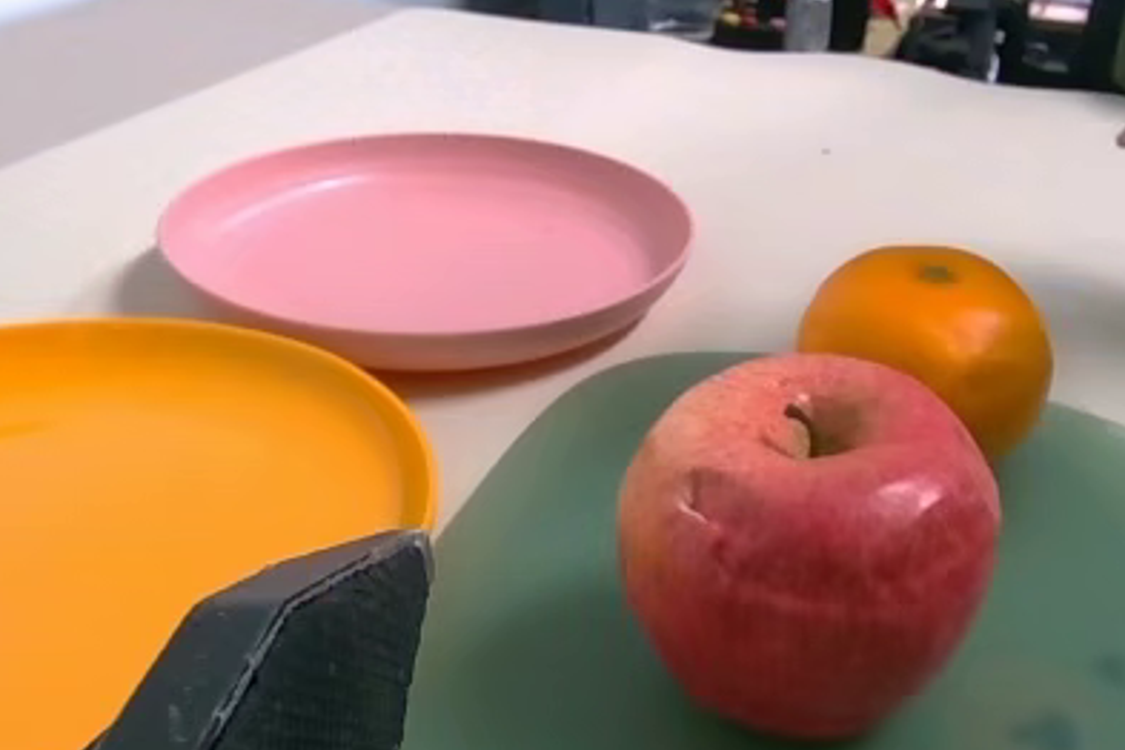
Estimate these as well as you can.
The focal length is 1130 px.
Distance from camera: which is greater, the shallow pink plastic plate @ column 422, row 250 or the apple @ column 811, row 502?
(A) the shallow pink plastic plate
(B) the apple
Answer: (A)
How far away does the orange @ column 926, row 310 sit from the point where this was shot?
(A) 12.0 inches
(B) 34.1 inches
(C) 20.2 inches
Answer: (A)
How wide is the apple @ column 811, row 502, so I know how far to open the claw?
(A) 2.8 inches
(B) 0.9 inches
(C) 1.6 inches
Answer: (A)
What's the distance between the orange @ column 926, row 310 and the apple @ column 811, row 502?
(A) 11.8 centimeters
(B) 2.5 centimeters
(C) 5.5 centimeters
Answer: (A)
